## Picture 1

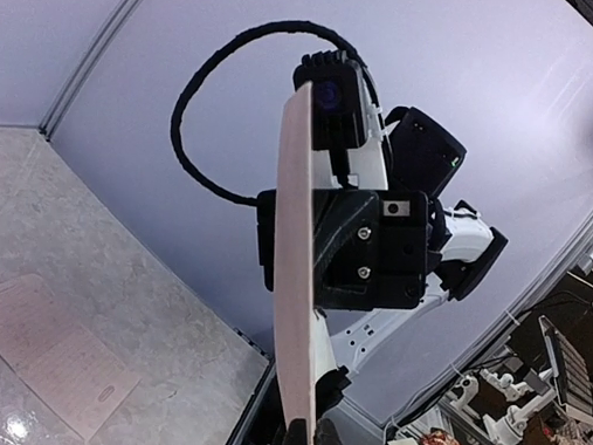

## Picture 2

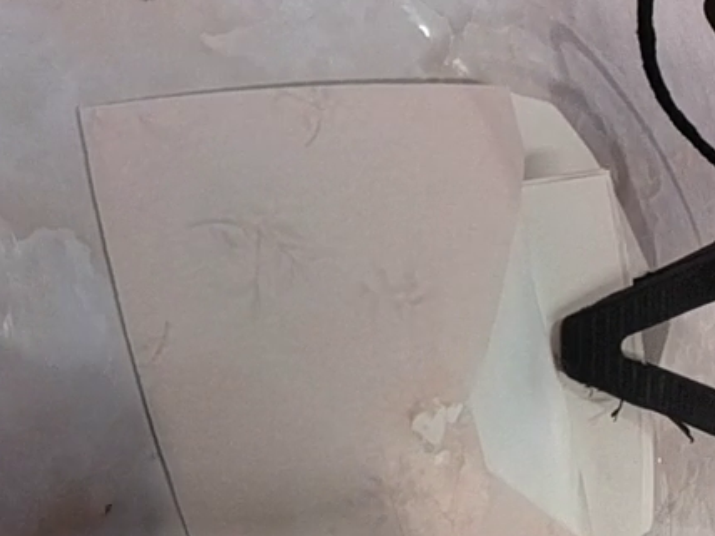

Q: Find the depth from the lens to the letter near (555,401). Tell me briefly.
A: It's about 5.9 inches away.
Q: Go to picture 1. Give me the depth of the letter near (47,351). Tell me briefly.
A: Somewhere near 16.0 inches.
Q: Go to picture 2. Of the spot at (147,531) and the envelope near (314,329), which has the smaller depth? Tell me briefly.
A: The spot at (147,531) is closer to the camera.
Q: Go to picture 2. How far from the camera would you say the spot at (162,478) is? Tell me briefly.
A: Roughly 3.6 inches.
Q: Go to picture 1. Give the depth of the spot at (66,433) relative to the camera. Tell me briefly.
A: It's 13.4 inches away.
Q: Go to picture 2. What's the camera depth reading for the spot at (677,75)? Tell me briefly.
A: That's 11.8 inches.
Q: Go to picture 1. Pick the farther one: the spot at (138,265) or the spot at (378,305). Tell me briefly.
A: The spot at (138,265) is the more distant one.
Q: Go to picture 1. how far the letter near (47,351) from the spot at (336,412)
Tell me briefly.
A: approx 21.3 inches
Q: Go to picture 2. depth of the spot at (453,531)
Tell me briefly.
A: The depth is 4.9 inches.
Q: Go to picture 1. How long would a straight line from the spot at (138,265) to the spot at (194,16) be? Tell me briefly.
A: Best guess: 19.9 inches.
